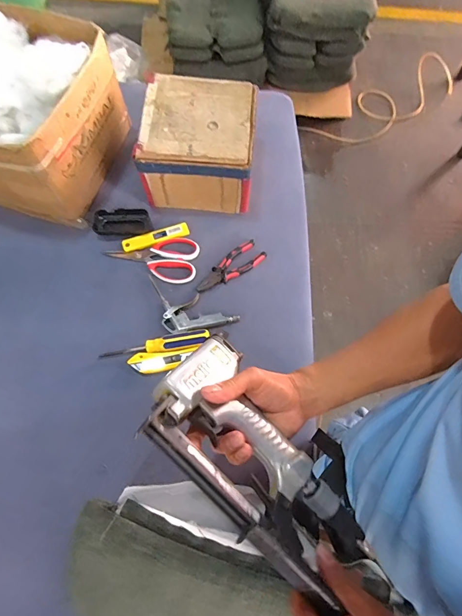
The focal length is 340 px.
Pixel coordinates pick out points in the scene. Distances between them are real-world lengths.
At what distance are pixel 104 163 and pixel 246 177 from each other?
1.083 ft

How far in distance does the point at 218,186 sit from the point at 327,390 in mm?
479

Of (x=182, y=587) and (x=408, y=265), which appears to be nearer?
(x=182, y=587)

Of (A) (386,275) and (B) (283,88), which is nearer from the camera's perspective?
(A) (386,275)

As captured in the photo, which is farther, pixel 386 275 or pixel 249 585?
pixel 386 275

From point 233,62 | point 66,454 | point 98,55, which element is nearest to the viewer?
point 66,454

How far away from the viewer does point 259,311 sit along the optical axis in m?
0.659

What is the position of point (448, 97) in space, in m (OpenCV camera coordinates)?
(1.232, -1.185, 2.007)

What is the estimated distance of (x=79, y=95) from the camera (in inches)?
24.87

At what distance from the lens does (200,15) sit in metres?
1.754

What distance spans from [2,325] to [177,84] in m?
0.579

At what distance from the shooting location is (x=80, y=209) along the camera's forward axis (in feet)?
2.344

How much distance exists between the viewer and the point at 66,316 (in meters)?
0.668

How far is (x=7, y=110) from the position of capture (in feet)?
1.947

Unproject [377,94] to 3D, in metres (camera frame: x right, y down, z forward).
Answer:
(0.843, -1.210, 2.043)

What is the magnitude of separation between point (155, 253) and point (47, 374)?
303 mm

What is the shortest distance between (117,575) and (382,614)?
0.310 meters

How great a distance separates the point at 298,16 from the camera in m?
1.590

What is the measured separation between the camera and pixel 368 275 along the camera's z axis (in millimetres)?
1535

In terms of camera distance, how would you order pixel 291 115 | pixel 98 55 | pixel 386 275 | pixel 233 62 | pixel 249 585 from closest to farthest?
pixel 249 585 < pixel 98 55 < pixel 291 115 < pixel 386 275 < pixel 233 62

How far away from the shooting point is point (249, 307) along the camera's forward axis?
25.95 inches

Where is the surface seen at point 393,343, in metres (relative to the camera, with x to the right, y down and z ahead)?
(0.171, 0.038, 0.352)

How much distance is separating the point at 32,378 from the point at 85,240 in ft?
0.926
